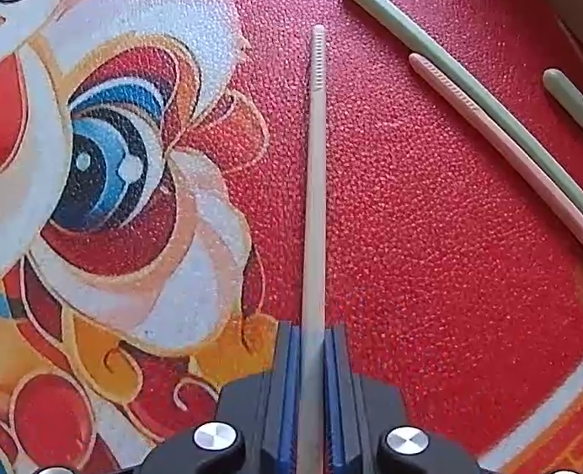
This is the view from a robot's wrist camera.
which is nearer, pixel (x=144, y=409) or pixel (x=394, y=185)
Pixel (x=144, y=409)
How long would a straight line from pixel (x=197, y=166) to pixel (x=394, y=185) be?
Approximately 6 centimetres
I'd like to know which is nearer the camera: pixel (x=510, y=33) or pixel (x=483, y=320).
Pixel (x=483, y=320)
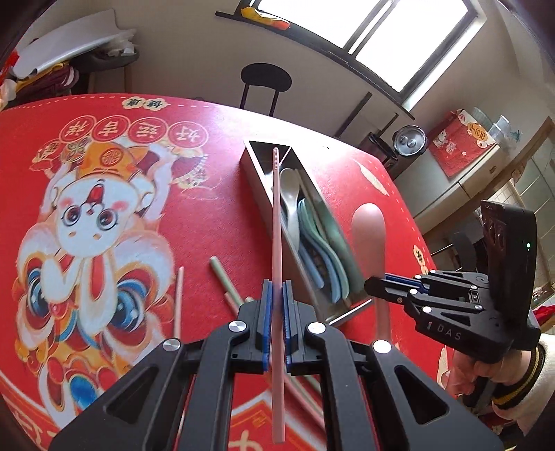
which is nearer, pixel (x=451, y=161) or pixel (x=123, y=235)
Pixel (x=123, y=235)
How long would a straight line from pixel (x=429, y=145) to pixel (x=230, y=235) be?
Approximately 192 centimetres
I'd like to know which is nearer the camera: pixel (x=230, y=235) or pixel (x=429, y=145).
Pixel (x=230, y=235)
